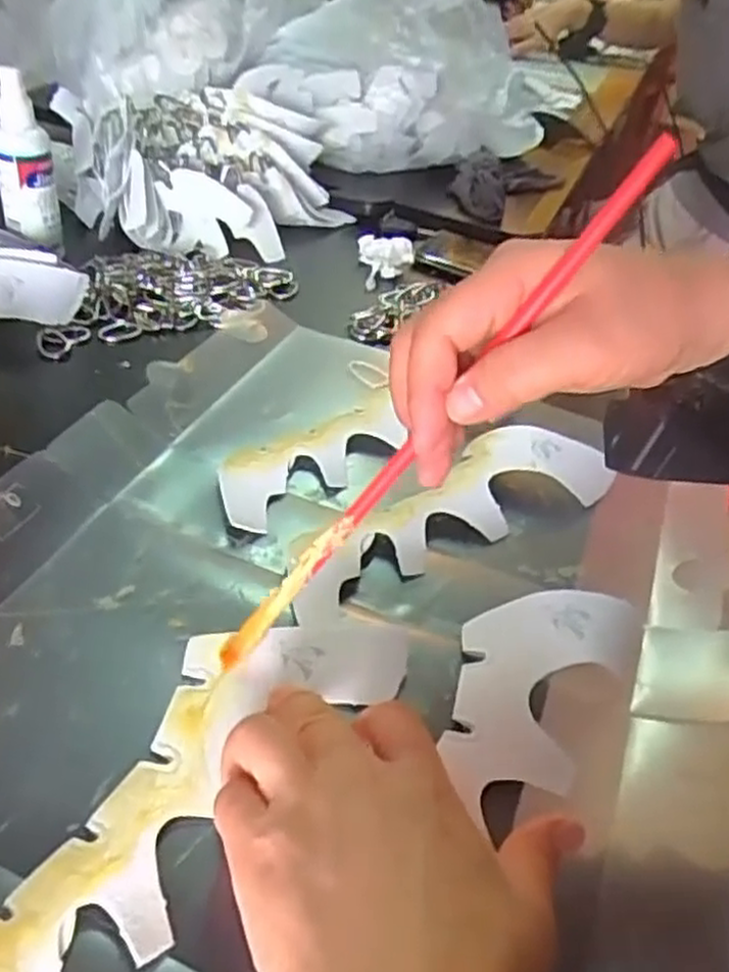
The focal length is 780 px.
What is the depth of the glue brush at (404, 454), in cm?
28.8
